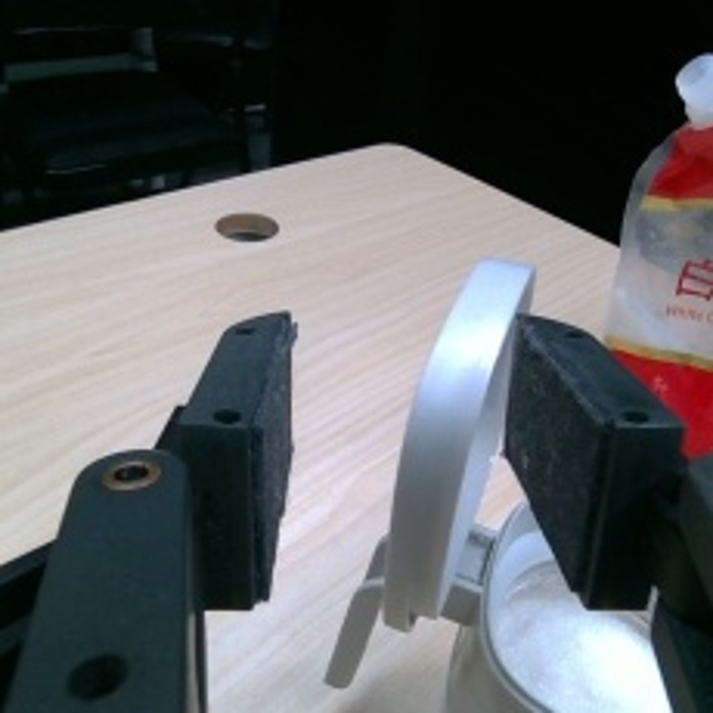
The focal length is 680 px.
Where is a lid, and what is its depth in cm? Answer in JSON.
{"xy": [457, 410], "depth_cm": 11.5}
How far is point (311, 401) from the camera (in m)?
0.374
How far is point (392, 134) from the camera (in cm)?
156.5
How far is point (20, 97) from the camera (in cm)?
124.7
